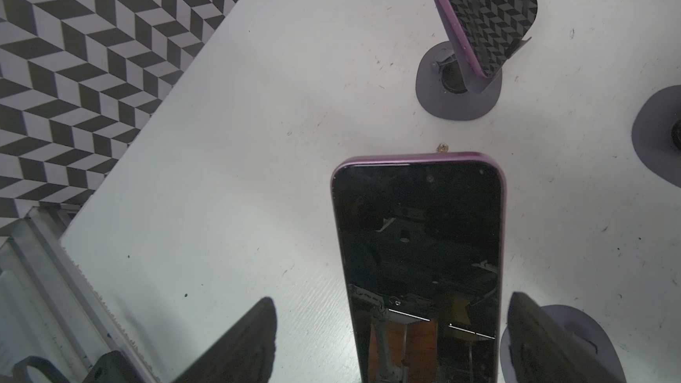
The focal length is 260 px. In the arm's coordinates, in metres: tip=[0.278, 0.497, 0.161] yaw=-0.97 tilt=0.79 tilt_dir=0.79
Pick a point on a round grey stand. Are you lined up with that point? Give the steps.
Round grey stand: pixel (663, 109)
Where the gripper would land if lowered straight down: (405, 277)
Error right in the picture ≈ 0.222 m
Error up in the picture ≈ 0.131 m
Picture right, in the arm's axes = (cos(yaw), sin(yaw)) = (cos(-0.97), sin(-0.97)) = (0.565, -0.825)
Picture up, in the arm's axes = (-sin(yaw), cos(yaw)) = (0.825, 0.565)
Move = error right × picture right + error up × picture up = 0.222 × (0.565, -0.825) + 0.131 × (0.825, 0.565) = (0.234, -0.109) m
Goal = tip + move = (0.278, 0.497) + (0.234, -0.109) = (0.512, 0.388) m
Length of the move = √(0.234² + (-0.109)²) = 0.258 m
Lined up (within 0.02 m)? 0.258 ≥ 0.02, so no
